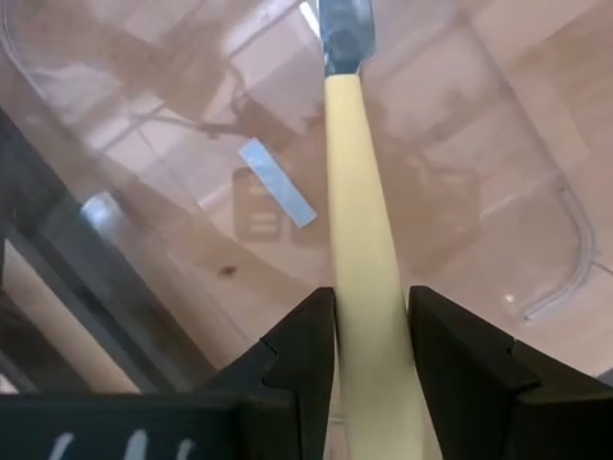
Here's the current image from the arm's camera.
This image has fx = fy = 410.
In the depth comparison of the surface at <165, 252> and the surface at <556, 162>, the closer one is the surface at <556, 162>.
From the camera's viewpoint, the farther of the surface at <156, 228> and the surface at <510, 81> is the surface at <156, 228>.
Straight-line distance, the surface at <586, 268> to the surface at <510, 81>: 8.7 cm.
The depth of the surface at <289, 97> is 16.3 cm.
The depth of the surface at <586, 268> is 17.0 cm.
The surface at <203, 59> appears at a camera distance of 16.3 cm.
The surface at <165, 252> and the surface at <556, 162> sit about 16.8 cm from each other.
